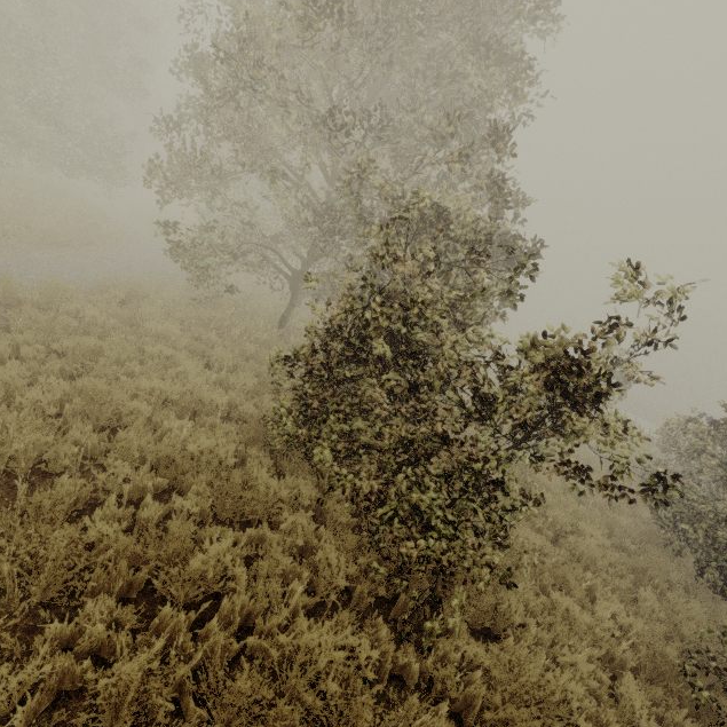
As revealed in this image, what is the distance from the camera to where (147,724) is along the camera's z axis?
2778 mm

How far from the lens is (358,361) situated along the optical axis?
4660 millimetres

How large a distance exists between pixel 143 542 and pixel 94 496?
3.79 ft

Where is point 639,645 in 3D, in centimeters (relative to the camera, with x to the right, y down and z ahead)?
(417, 426, 555)

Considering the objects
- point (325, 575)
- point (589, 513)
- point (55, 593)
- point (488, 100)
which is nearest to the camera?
point (55, 593)

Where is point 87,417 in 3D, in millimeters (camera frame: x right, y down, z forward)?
(-4002, 780, 5301)

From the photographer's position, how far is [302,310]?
16.8 meters

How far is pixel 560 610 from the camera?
521cm

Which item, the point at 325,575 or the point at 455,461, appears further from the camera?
the point at 325,575

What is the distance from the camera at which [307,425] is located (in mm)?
4964

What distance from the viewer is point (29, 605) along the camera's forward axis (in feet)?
9.83

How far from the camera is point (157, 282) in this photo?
13.5 metres

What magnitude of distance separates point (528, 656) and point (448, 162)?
22.7 ft

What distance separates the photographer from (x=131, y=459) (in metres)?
4.83

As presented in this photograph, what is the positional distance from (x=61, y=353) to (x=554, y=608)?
8820 millimetres

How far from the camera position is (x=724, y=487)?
8076 mm

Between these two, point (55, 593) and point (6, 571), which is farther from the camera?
point (55, 593)

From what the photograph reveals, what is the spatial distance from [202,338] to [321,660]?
323 inches

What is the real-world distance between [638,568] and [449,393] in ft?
21.8

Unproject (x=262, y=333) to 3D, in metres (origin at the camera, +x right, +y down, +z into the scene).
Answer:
(-2.98, -0.88, 10.80)

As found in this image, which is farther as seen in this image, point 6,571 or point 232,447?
point 232,447

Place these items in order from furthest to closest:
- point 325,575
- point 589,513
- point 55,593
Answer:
point 589,513 → point 325,575 → point 55,593
